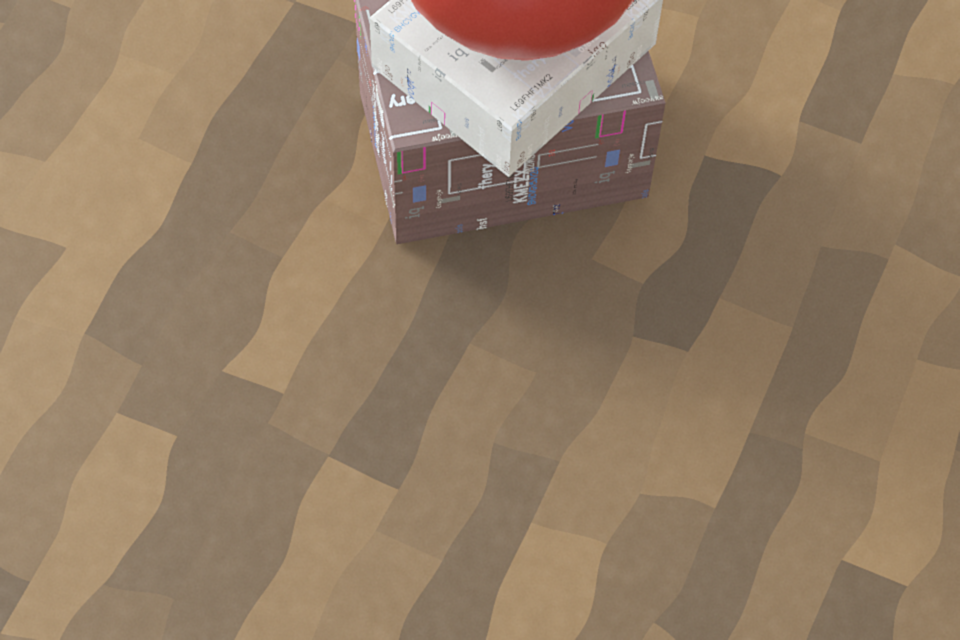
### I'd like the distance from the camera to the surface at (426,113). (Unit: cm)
62.3 cm

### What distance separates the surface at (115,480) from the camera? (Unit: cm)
62.8 cm

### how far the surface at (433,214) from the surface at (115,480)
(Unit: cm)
13.3 cm

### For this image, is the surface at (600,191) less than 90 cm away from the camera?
yes

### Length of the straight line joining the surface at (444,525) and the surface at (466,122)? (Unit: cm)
12.4 cm

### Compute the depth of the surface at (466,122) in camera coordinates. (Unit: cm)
60.8 cm

